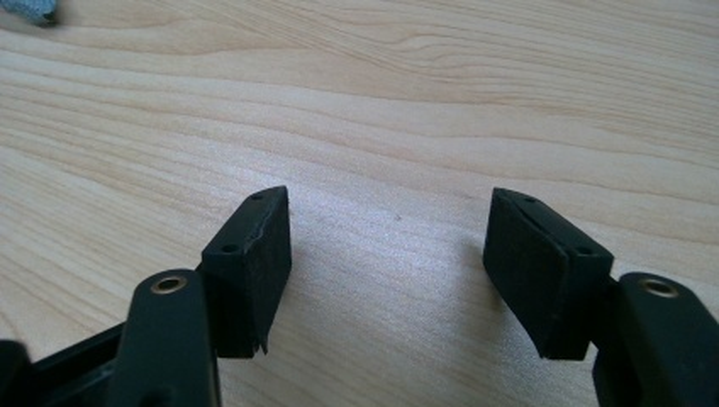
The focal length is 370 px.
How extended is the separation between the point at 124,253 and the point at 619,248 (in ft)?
0.479

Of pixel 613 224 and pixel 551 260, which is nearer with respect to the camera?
pixel 551 260

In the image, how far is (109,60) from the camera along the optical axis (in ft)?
0.484

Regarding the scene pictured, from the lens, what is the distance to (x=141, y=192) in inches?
4.62

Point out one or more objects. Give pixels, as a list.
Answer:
- cloth (29, 7)

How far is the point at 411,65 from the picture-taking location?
14.7 centimetres

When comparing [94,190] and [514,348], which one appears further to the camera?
[94,190]

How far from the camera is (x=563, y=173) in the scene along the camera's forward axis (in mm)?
122

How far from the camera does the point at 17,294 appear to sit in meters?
0.101

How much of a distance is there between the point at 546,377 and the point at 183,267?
10.1 cm

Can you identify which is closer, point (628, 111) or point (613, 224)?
point (613, 224)

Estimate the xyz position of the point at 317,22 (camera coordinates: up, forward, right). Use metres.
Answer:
(0.079, 0.160, -0.018)

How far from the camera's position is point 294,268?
105 millimetres

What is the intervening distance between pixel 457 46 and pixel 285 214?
0.360 ft

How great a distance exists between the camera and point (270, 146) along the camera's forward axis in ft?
0.415

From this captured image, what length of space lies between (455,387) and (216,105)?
0.395 feet

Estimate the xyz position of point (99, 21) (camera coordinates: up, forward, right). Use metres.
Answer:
(0.080, 0.160, -0.114)

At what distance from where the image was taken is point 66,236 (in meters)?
0.110
